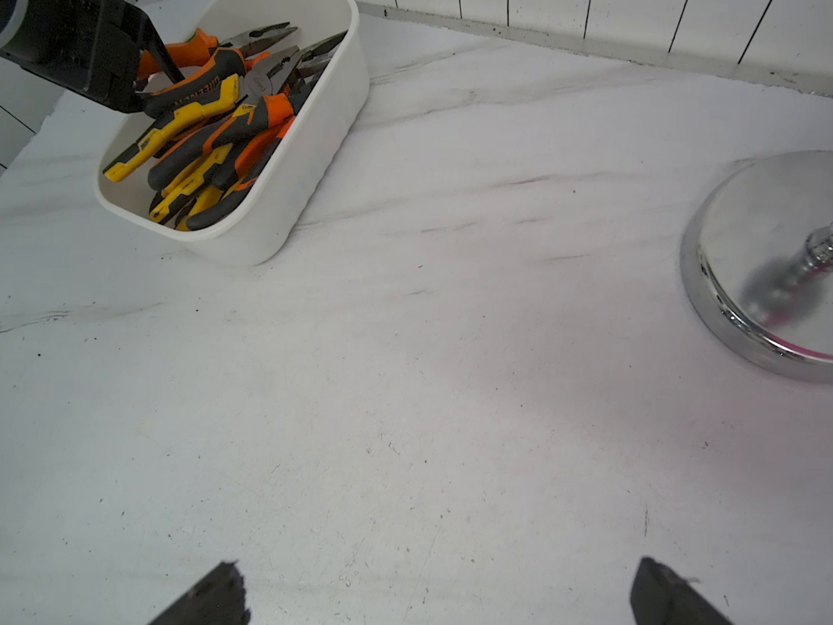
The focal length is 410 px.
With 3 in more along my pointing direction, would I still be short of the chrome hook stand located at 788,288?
Yep
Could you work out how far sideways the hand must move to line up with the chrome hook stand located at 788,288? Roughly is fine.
22 cm right
